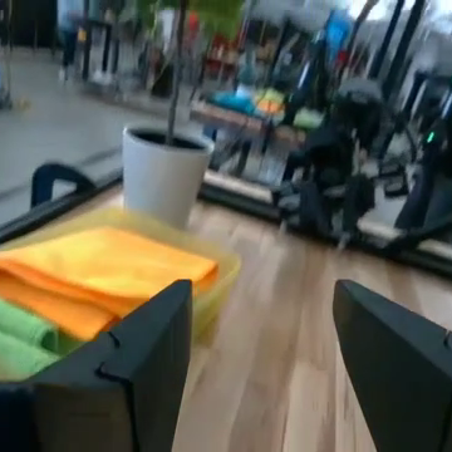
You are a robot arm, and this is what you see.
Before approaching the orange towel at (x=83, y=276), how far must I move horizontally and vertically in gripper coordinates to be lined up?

12.8 cm to the left; 8.8 cm down

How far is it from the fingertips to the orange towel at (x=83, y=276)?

24.6 cm

